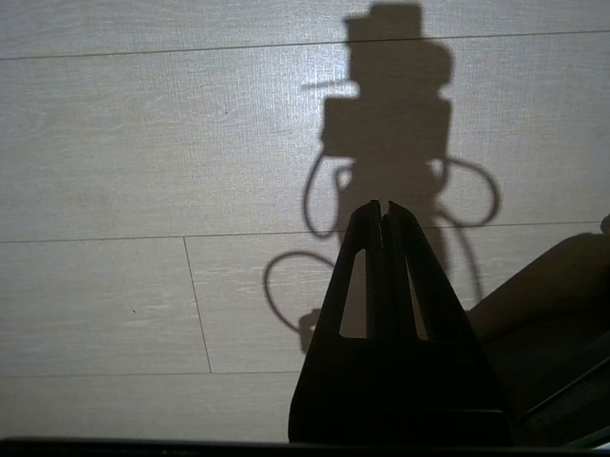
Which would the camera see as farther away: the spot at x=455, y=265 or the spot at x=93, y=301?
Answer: spot at x=93, y=301
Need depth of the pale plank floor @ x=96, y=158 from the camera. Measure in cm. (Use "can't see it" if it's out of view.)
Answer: 47.1
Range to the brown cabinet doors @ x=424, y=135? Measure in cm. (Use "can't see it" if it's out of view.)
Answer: can't see it
